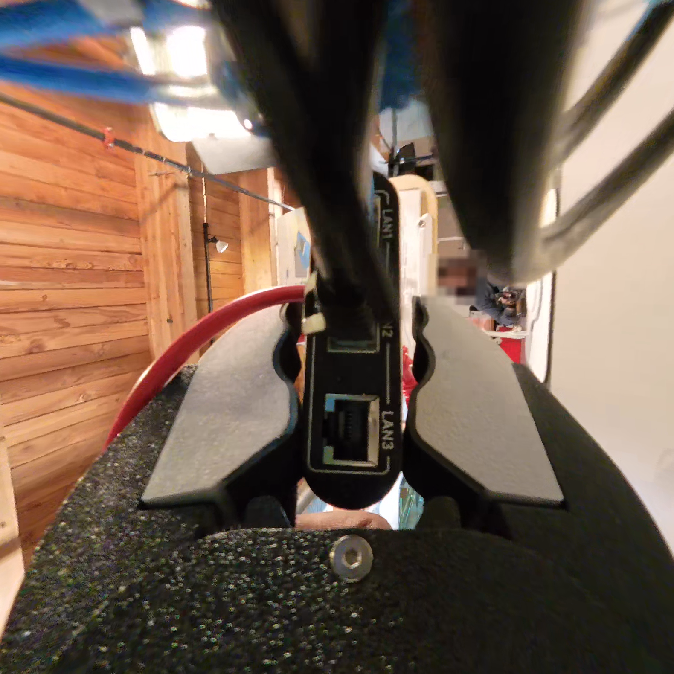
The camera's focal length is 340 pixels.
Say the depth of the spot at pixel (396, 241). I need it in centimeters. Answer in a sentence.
Looking through the camera, the spot at pixel (396, 241) is about 9.4 cm away.
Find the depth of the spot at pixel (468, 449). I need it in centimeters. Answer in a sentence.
The depth of the spot at pixel (468, 449) is 6.9 cm.
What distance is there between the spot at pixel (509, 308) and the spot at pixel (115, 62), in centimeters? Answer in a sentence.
The Euclidean distance from the spot at pixel (509, 308) to the spot at pixel (115, 62) measures 319.5 cm.
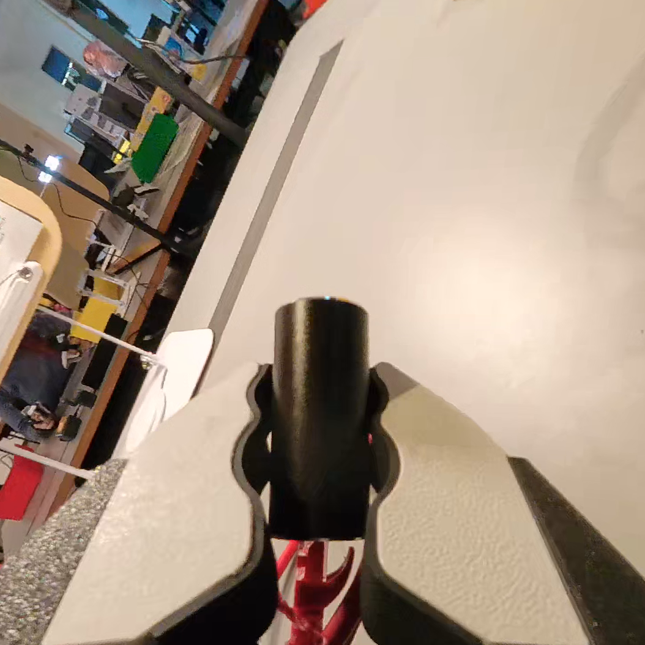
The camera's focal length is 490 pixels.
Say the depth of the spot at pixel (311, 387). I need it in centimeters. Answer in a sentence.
Looking through the camera, the spot at pixel (311, 387) is about 10.3 cm away.
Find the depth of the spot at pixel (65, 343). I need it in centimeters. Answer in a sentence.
The depth of the spot at pixel (65, 343) is 199.1 cm.
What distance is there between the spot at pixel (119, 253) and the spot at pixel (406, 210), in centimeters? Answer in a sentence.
The Euclidean distance from the spot at pixel (119, 253) to the spot at pixel (406, 210) measures 199.6 cm.
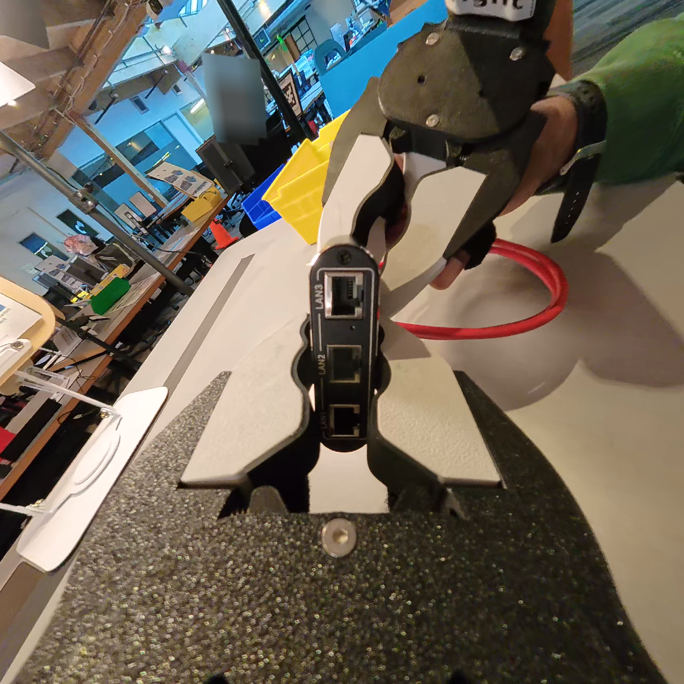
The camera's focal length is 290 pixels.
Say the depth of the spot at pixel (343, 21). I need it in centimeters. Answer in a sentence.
Looking through the camera, the spot at pixel (343, 21) is about 455.0 cm away.
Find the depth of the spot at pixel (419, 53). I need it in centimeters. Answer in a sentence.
The depth of the spot at pixel (419, 53) is 13.9 cm.
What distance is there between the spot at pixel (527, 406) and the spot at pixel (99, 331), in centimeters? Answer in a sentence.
The Euclidean distance from the spot at pixel (527, 406) to the spot at pixel (99, 331) measures 209.8 cm.
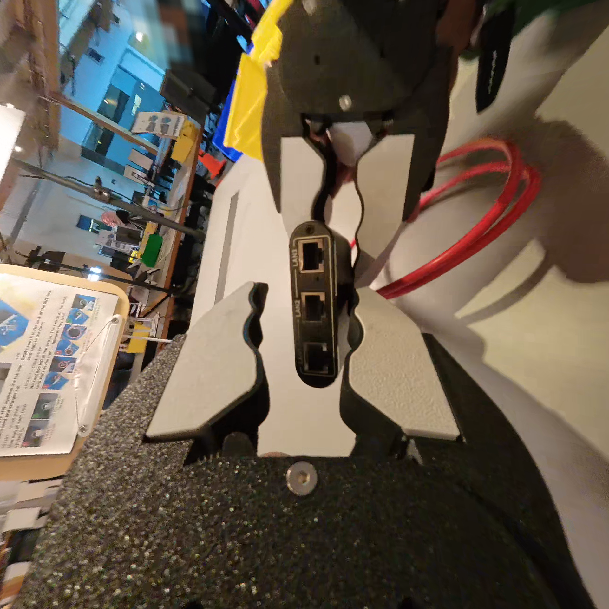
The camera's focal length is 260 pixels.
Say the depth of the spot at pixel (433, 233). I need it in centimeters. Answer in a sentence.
Looking through the camera, the spot at pixel (433, 233) is about 21.7 cm away.
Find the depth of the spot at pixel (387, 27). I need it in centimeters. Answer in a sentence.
The depth of the spot at pixel (387, 27) is 11.0 cm.
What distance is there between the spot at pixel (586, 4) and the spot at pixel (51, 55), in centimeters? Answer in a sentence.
The Euclidean distance from the spot at pixel (586, 4) to the spot at pixel (51, 55) measures 775.9 cm.
